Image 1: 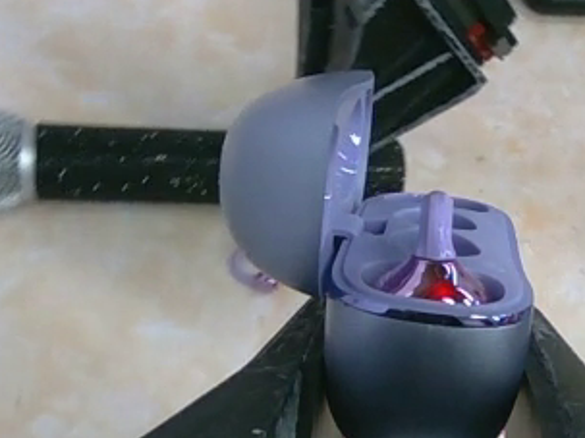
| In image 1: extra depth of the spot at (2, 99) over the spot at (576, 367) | 14.4 inches |
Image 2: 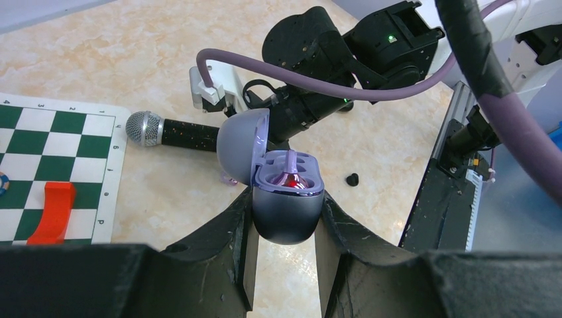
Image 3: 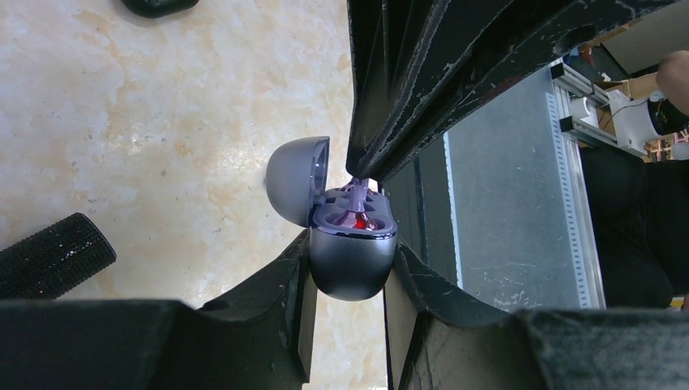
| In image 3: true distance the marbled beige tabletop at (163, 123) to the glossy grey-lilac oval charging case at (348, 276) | 9.7 inches |
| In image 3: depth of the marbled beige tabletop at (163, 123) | 11.0 inches |
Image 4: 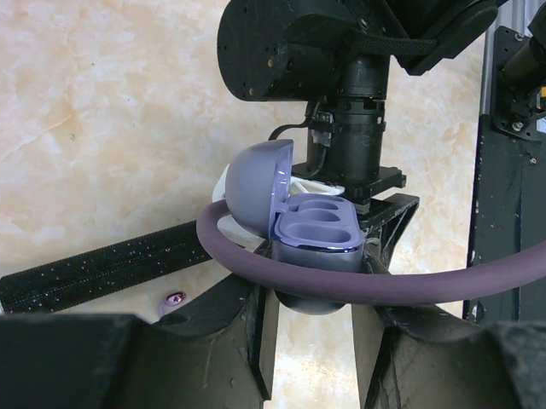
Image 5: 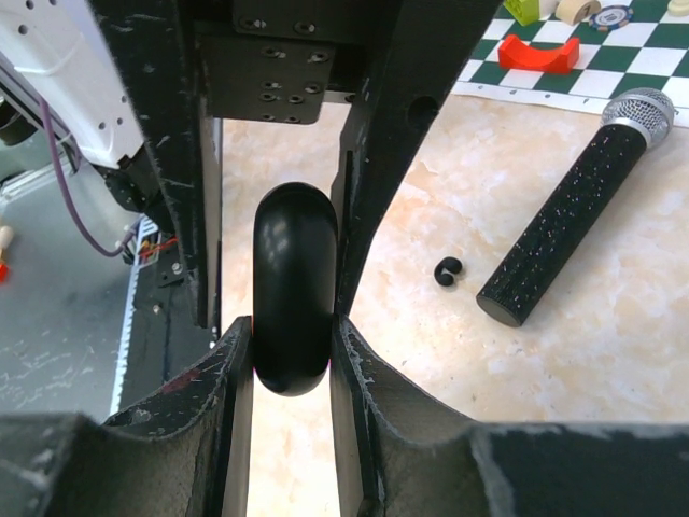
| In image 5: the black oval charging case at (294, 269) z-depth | 4.8 inches |
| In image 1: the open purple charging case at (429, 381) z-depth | 3.9 inches |
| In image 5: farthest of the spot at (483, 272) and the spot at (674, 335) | The spot at (483, 272) |
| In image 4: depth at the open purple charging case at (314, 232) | 4.0 inches |
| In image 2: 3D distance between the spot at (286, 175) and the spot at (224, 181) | 13.8 inches |
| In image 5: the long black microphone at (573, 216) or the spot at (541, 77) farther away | The spot at (541, 77) |
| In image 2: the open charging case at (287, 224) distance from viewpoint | 4.0 inches |
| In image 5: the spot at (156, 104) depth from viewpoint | 4.3 inches |
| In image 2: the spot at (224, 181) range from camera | 17.4 inches |
